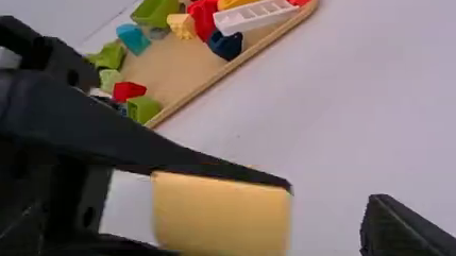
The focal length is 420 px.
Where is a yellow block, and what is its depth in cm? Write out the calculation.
Pixel: (214, 221)
Edge pixels: (153, 220), (288, 238)
Apparent size = sqrt((288 - 153)**2 + (238 - 220)**2) = 136 px
Real size ~ 3.3 cm
Depth = focal length * real size / apparent size = 420 * 3.3 / 136 = 10.2 cm
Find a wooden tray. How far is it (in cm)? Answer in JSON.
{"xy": [175, 68], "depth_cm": 58.0}
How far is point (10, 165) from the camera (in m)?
0.12
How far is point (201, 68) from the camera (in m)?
0.55
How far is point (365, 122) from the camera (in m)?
0.36
